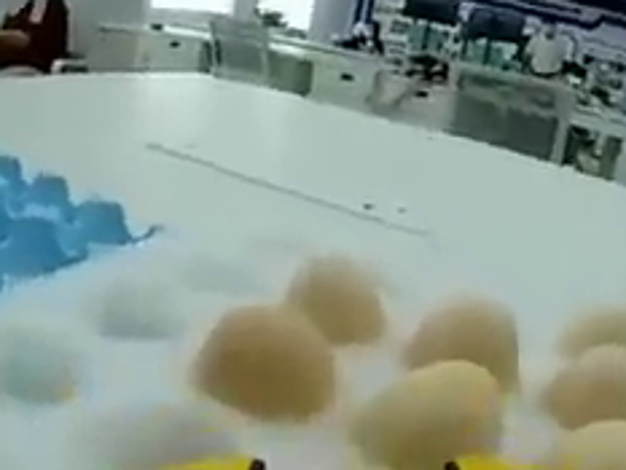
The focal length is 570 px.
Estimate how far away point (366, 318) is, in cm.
20.4
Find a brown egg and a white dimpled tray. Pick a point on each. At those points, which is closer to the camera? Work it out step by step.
Brown egg: at (267, 361), depth ≈ 15.7 cm
White dimpled tray: at (44, 396), depth ≈ 13.2 cm
Comparison: 13.2 < 15.7
Answer: white dimpled tray
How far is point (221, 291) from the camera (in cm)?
21.5
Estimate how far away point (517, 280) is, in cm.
38.8
